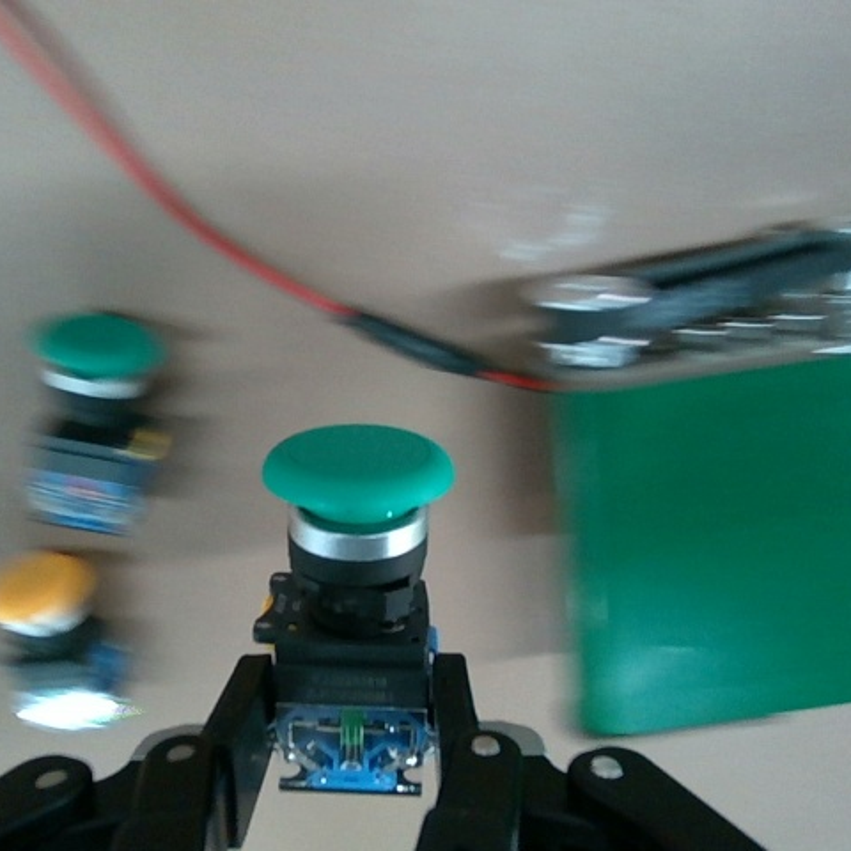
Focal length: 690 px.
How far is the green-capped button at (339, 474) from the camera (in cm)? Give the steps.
True size ≈ 3.8 cm
Endpoints: (263, 474), (452, 474)
Size in the image = 452 − 263 = 189 px
Distance from the camera = focal length × true size / size in the image = 690 × 3.8 / 189 = 13.9 cm
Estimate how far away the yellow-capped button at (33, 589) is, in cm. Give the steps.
True size ≈ 3.2 cm
Endpoints: (29, 628), (37, 552)
Size in the image = √((37 − 29)² + (628 − 552)²) = 76 px
Distance from the camera = focal length × true size / size in the image = 690 × 3.2 / 76 = 29.1 cm
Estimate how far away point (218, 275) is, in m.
0.250
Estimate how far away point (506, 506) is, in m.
0.298
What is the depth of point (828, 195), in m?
0.246
